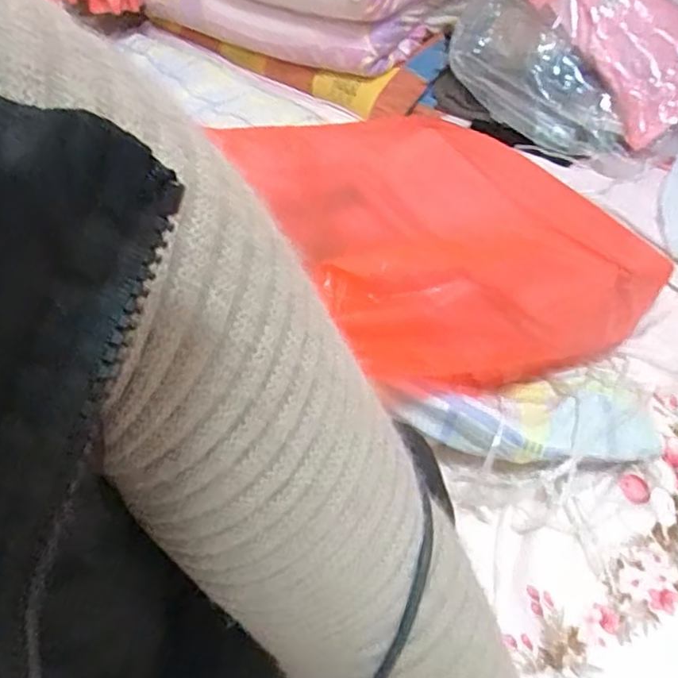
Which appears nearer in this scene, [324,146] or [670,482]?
[670,482]

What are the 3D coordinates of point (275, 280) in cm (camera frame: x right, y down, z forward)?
(-1.9, -1.7, 17.9)

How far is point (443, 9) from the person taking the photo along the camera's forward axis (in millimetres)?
1060

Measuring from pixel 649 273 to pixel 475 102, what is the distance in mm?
492

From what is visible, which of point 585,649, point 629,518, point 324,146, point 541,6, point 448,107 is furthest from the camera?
point 448,107

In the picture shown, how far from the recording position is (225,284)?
0.530ft

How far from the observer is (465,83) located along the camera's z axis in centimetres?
98.5

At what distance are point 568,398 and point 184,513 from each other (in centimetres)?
45.4

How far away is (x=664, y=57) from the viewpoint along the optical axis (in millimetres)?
836

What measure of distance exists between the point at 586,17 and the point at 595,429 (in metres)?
0.664

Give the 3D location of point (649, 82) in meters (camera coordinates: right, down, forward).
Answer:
(0.446, -0.370, 0.853)

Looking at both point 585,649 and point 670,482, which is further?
point 670,482

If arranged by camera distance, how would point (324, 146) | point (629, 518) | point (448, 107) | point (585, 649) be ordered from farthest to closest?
point (448, 107)
point (324, 146)
point (629, 518)
point (585, 649)

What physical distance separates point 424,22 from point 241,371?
1058mm

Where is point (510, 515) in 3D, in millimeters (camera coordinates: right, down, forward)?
(153, 157, 545)

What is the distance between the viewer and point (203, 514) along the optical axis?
193 millimetres

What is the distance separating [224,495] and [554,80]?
897mm

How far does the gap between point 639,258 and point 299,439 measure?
21.47 inches

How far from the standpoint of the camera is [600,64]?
86.1 cm

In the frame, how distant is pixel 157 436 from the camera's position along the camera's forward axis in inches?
6.64

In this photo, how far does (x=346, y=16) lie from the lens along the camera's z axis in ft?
3.115

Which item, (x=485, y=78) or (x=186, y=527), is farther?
(x=485, y=78)

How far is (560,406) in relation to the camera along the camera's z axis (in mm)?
559
